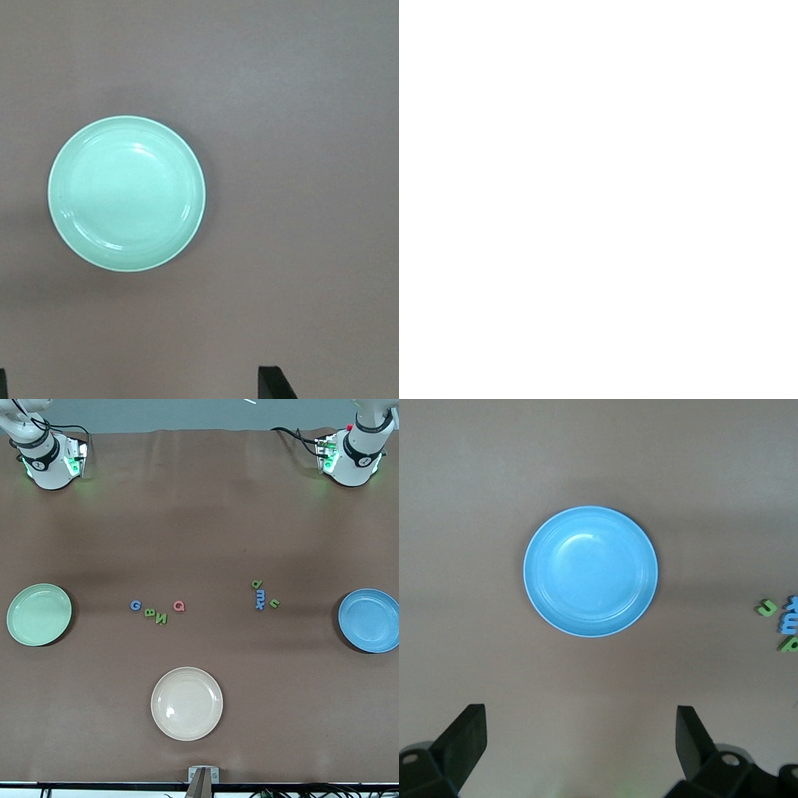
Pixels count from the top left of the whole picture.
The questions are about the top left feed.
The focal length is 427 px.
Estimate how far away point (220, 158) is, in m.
0.549
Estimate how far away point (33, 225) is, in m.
0.570
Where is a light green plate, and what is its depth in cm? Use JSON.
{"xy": [126, 192], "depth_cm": 55.6}
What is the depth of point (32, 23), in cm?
52.1
